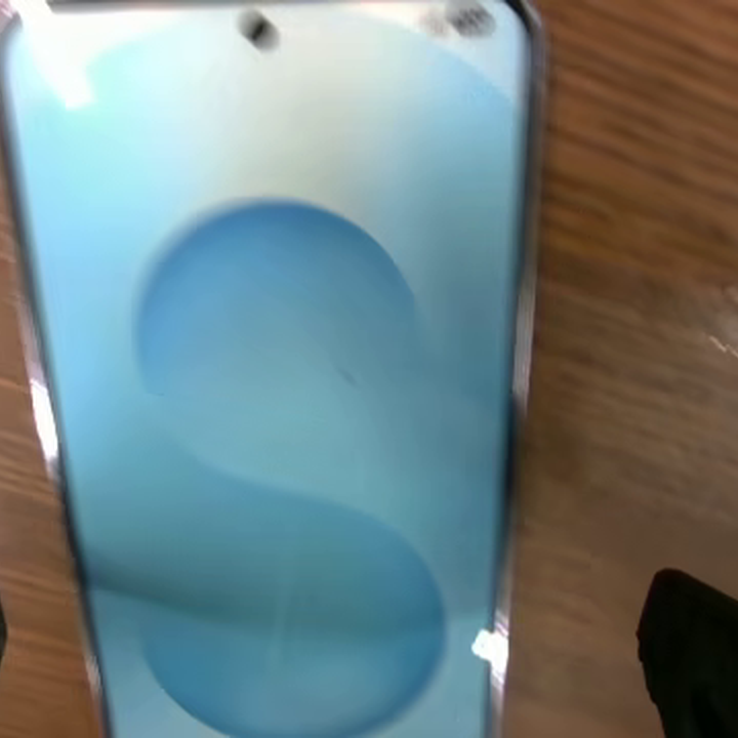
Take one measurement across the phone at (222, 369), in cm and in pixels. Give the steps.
Physical size ≈ 7.8 cm
Endpoints: (29, 369), (523, 369)
Size in pixels = 523 - 29 = 494 px
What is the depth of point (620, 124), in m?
0.095
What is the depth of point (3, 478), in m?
0.110
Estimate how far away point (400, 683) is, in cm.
12.2
